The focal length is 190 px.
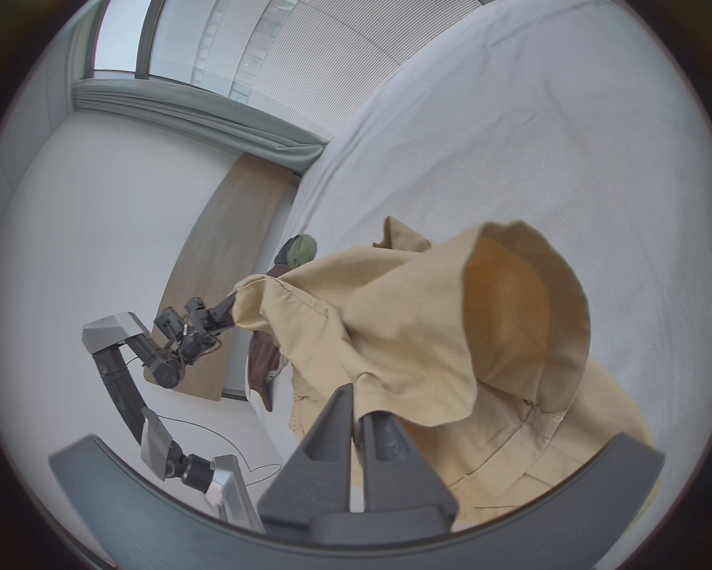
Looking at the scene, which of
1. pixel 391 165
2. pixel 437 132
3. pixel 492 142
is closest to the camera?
pixel 492 142

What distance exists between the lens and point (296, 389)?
293 mm

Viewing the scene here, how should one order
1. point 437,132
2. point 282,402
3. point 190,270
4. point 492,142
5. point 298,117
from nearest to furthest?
point 492,142 < point 437,132 < point 282,402 < point 190,270 < point 298,117

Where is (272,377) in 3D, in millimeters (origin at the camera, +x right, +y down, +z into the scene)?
(-214, 239, 441)

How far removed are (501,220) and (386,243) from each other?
0.11m

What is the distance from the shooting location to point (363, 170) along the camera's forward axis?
1.290 feet

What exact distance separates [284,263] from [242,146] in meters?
1.04

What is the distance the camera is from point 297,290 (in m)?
0.27

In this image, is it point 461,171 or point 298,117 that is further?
point 298,117

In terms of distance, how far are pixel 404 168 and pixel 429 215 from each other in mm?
122

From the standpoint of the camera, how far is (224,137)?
34.75 inches

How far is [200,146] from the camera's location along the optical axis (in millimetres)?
920

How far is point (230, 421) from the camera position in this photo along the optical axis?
55.8 centimetres

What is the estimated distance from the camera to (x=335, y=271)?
8.46 inches

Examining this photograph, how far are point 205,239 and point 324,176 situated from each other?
70.7 centimetres

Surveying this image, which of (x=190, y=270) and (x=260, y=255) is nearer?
(x=190, y=270)

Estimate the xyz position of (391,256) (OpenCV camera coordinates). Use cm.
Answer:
(3.2, -2.5, 16.5)

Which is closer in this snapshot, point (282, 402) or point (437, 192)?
point (437, 192)

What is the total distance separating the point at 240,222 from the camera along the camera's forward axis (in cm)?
96.8

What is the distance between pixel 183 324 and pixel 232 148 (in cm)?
133.0

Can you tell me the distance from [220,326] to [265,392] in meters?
0.22

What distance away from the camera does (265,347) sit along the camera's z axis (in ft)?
1.51

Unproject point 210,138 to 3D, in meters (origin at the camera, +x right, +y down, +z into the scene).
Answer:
(-0.957, -0.964, 0.874)
